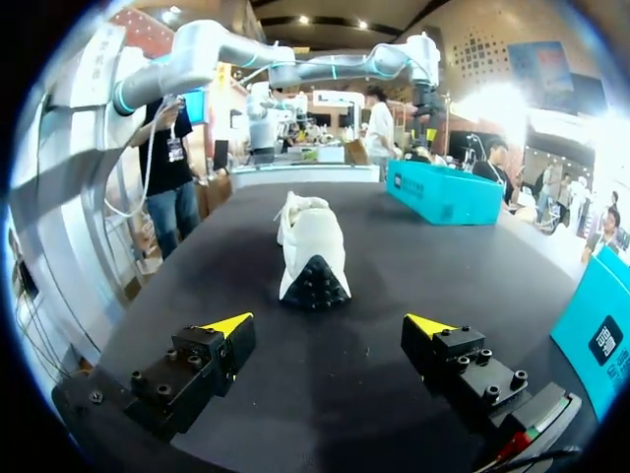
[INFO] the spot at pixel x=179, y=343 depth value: 6.3 centimeters
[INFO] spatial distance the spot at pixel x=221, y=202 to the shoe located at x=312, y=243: 200.2 centimeters
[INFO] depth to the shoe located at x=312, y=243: 21.6 centimeters
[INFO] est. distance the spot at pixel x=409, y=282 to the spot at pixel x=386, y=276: 3.9 centimeters
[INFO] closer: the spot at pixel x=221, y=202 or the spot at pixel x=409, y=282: the spot at pixel x=409, y=282
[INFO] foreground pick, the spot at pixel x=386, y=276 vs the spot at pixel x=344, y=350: the spot at pixel x=344, y=350
